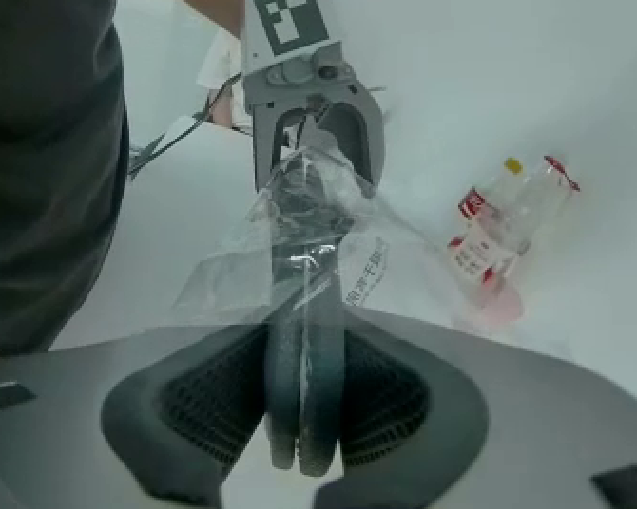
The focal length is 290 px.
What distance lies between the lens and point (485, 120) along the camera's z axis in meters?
0.484

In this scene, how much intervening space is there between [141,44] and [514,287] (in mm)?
1660

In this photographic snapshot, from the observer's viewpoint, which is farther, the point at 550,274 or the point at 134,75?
the point at 134,75

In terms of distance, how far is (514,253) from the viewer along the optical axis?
42.3cm

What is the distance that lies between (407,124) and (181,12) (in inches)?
44.88

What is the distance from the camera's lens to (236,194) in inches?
18.07

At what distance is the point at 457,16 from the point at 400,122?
1.074ft

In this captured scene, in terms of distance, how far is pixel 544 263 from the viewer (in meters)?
0.385

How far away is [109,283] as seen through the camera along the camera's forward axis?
0.288m

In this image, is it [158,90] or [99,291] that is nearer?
[99,291]

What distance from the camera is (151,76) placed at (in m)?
1.112

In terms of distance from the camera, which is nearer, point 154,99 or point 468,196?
point 468,196

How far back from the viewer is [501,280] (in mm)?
438

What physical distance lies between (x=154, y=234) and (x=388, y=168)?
0.647m

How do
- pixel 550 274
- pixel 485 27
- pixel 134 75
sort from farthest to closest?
pixel 134 75
pixel 485 27
pixel 550 274

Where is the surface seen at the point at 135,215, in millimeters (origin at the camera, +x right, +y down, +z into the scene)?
(-248, -41, 351)

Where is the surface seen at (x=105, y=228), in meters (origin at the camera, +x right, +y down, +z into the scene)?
(-0.176, -0.011, 0.208)

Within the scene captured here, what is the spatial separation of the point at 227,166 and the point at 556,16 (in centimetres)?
66.6

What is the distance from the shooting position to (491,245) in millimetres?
404

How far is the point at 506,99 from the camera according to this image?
1.428 ft

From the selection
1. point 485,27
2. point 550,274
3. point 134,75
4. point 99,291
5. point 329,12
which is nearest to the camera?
point 329,12

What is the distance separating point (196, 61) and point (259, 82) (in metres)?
1.269

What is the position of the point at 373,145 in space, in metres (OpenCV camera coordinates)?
(0.052, -0.098, 0.249)
